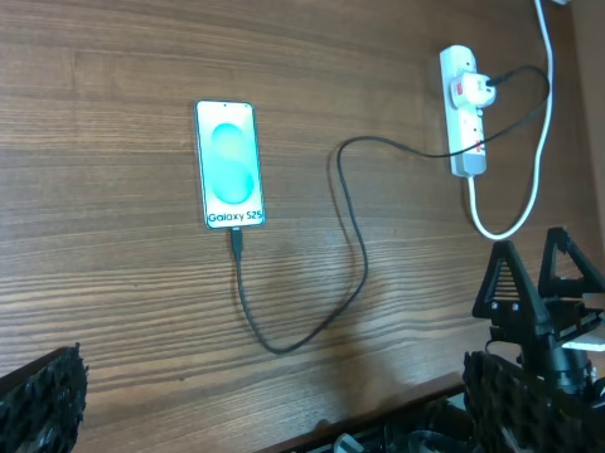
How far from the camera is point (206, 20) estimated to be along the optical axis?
47.1cm

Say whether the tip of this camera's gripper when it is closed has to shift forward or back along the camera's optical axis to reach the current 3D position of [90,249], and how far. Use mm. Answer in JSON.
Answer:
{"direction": "forward", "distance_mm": 294}

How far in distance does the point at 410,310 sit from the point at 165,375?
0.343m

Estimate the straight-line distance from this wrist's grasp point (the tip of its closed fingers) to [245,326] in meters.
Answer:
0.380

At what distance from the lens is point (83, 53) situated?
0.402 metres

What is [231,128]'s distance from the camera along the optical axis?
0.467m

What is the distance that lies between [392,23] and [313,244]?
368mm

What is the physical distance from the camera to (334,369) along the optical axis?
517mm

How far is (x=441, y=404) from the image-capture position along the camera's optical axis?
559mm

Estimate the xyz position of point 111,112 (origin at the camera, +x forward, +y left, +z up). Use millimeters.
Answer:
(410, 197, 117)

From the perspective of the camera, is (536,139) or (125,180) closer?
(125,180)

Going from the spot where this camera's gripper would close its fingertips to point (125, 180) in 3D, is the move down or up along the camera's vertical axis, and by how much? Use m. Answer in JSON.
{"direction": "up", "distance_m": 0.081}

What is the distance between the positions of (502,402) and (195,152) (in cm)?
41.6

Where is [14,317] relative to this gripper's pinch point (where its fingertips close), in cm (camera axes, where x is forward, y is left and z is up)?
(25.8, 25.4, -4.8)

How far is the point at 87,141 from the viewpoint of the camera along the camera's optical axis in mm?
397

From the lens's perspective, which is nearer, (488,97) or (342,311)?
(342,311)

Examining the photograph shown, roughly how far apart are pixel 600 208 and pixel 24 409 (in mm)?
1043

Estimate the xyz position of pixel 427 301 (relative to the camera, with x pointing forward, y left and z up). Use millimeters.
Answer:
(606, -183, -110)

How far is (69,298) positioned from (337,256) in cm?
31.0

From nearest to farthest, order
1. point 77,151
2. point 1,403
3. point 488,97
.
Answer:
1. point 1,403
2. point 77,151
3. point 488,97

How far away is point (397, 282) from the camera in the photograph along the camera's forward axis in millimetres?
580

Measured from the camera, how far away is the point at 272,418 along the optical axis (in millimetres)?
469

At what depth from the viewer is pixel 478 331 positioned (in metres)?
0.654

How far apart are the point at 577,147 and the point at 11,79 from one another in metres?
0.965

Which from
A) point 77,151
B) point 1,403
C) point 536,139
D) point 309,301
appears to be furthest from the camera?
point 536,139

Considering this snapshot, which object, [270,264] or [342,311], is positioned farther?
[342,311]

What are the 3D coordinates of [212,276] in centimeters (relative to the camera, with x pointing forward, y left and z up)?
(44.8, 10.0, -5.5)
